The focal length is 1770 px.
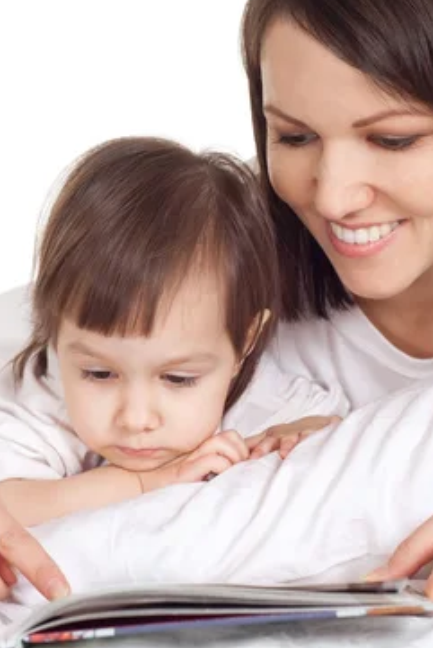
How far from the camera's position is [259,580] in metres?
2.10

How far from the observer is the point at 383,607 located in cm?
164

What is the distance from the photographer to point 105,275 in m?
2.36

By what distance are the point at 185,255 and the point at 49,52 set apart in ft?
7.35

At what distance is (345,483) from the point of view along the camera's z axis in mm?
2146

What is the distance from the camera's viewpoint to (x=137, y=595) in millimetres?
1644

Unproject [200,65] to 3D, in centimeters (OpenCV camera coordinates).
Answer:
(-4, -67, 455)

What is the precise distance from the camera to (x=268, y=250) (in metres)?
2.57

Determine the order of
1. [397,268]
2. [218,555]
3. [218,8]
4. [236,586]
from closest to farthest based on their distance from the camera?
[236,586]
[218,555]
[397,268]
[218,8]

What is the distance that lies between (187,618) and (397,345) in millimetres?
1272

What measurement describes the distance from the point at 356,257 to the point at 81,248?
41 centimetres

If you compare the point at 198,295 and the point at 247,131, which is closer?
the point at 198,295

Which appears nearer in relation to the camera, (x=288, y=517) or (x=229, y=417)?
(x=288, y=517)

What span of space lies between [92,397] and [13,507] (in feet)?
0.62

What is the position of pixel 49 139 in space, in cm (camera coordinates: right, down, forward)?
(-43, -47, 451)

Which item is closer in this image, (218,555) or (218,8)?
(218,555)

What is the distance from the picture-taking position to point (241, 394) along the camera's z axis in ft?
8.81

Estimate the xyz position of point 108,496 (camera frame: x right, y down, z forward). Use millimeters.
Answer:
(-148, 237, 2433)

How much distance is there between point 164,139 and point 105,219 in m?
0.26

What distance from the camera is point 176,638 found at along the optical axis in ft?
5.89

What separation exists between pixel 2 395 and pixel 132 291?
40cm

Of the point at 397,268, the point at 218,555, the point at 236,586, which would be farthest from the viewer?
the point at 397,268

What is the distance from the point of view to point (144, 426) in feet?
7.82
